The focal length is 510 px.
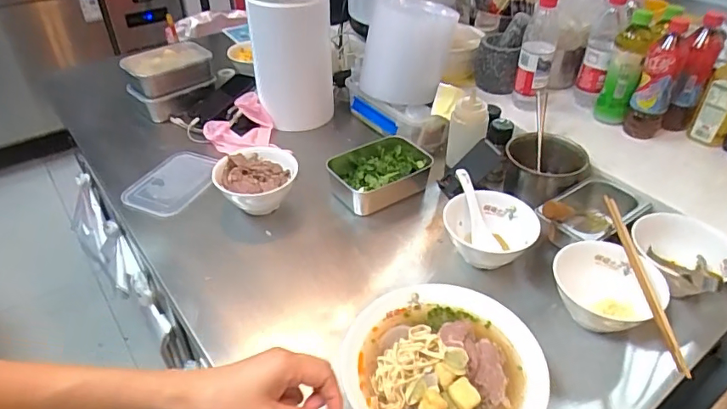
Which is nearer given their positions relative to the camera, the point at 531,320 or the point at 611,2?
the point at 531,320

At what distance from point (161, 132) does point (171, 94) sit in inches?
3.56

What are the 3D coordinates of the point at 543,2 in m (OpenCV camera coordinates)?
(0.374, -0.422, 1.063)

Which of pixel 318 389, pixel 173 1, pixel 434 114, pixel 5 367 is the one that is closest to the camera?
pixel 5 367

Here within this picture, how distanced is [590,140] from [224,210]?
73.6cm

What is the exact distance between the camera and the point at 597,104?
1.080 m

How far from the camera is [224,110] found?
1.167 metres

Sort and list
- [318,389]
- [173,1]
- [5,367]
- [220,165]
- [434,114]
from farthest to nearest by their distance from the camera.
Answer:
[173,1], [434,114], [220,165], [318,389], [5,367]

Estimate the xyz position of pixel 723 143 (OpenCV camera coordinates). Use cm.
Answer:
(70.9, -12.0, 100.7)

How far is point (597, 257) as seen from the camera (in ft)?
2.510

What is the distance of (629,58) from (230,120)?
33.21 inches

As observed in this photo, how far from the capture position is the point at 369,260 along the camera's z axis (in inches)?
34.30

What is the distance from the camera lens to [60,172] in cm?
236.0

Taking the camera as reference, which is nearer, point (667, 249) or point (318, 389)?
point (318, 389)

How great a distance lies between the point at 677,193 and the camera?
0.941 meters

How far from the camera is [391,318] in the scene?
654mm

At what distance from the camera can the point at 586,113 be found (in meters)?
1.094

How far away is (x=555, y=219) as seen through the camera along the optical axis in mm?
811

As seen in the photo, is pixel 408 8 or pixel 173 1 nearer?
pixel 408 8

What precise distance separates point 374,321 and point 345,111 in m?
0.724

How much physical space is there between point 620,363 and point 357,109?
74.2cm

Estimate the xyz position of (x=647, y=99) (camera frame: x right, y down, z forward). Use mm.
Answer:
(558, -206, 1002)

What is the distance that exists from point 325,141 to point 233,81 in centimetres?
32.0
